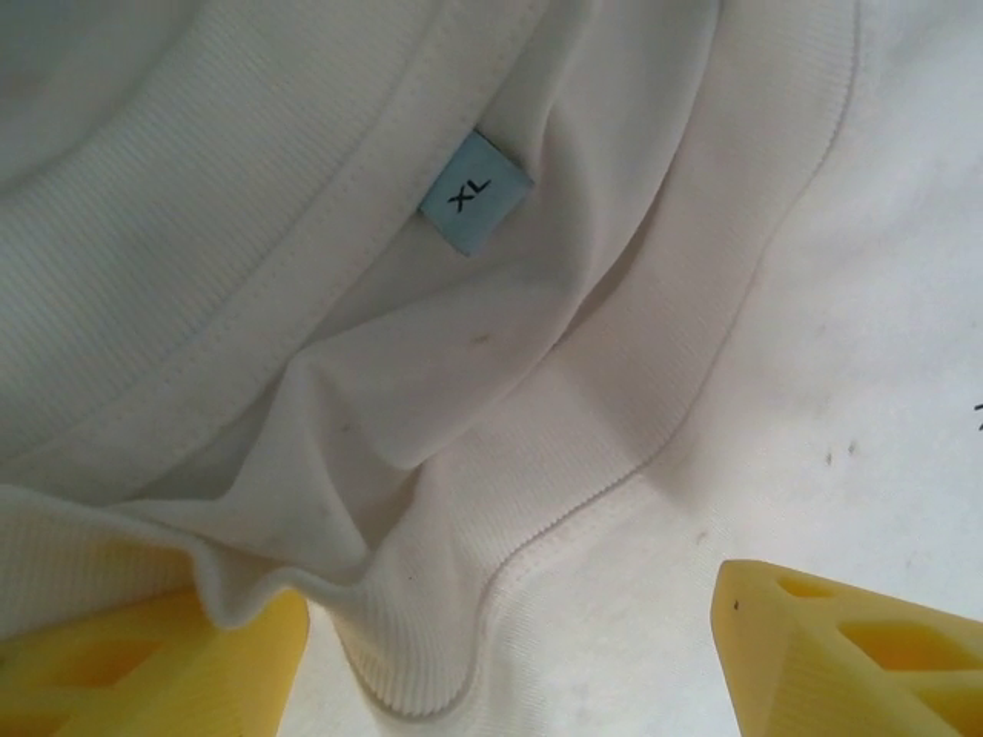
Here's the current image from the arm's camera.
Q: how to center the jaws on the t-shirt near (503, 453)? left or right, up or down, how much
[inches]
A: 0.0 to the right, then 0.5 up
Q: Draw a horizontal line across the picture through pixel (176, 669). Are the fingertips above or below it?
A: above
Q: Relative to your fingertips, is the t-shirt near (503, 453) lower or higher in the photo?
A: higher
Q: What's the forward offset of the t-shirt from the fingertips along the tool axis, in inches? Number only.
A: 0.8
